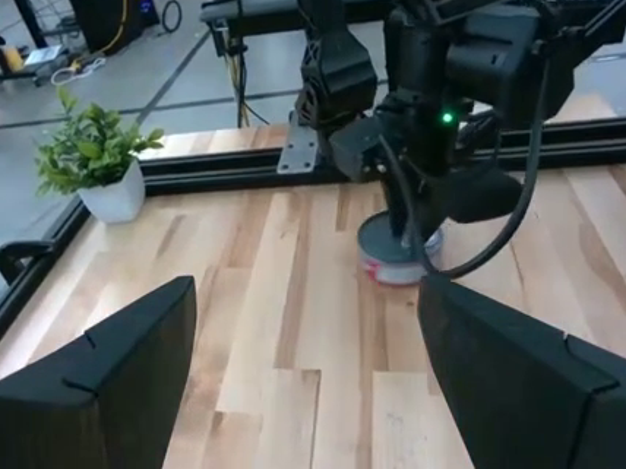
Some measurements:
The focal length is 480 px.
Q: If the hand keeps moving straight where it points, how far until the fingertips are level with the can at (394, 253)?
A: The can at (394, 253): 0.331 m.
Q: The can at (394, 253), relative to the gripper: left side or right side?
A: Hmm, right.
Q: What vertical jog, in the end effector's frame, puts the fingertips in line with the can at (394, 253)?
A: The gripper should go 0.145 m down.
